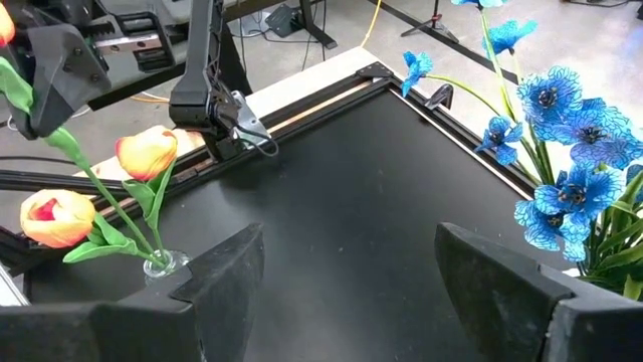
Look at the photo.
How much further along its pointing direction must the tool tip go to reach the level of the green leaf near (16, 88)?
about 117 millimetres
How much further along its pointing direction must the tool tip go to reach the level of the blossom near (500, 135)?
about 131 millimetres
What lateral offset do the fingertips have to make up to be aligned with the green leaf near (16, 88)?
left 209 millimetres
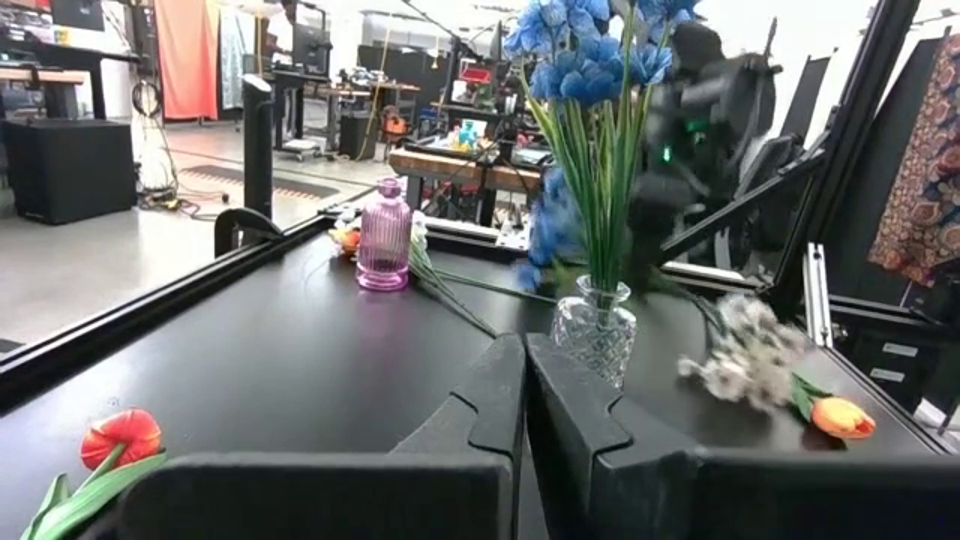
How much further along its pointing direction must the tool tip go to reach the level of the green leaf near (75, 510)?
about 86 millimetres
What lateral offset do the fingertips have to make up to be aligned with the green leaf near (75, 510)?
left 212 millimetres
